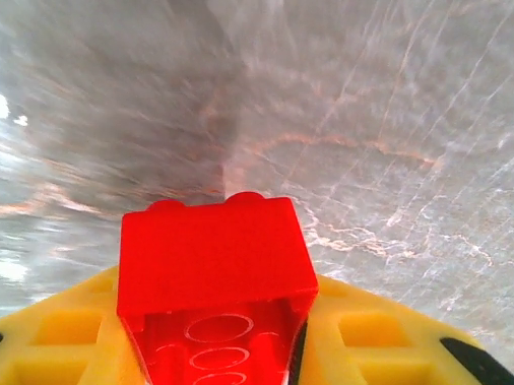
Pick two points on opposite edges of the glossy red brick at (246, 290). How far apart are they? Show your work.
True span ≈ 3.2 cm
Edges: (118, 290), (317, 290)
Apparent span = 317 - 118 = 199 px
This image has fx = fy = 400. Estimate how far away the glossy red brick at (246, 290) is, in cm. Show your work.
Depth = focal length × true span / apparent span = 400 × 3.2 / 199 = 6.4 cm
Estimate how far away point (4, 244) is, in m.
0.101
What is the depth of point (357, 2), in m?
0.088
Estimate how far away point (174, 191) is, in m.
0.105
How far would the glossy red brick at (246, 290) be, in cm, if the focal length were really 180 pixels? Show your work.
Depth = focal length × true span / apparent span = 180 × 3.2 / 199 = 2.9 cm
